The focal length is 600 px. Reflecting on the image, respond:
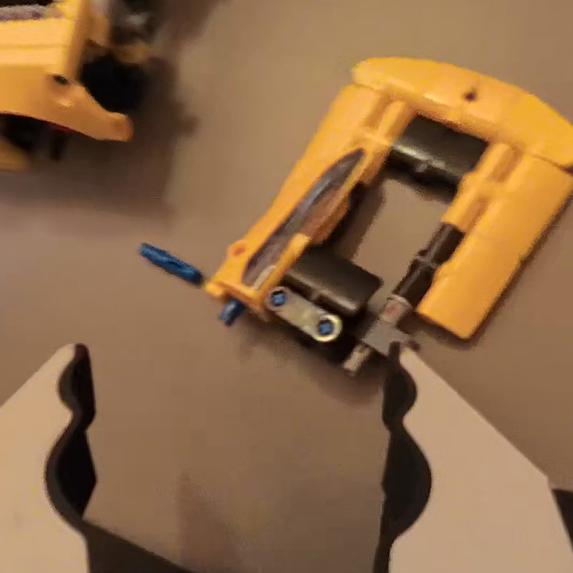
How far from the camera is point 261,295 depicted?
17.0 centimetres

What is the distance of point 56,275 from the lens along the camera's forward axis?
222 mm

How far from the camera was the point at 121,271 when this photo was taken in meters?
0.212

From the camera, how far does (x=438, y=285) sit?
16.4cm

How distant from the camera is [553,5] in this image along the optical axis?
18.9 centimetres

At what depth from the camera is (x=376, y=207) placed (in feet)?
0.615

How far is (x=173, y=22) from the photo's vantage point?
237mm

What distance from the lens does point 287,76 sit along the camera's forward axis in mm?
213

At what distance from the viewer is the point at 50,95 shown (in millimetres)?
186
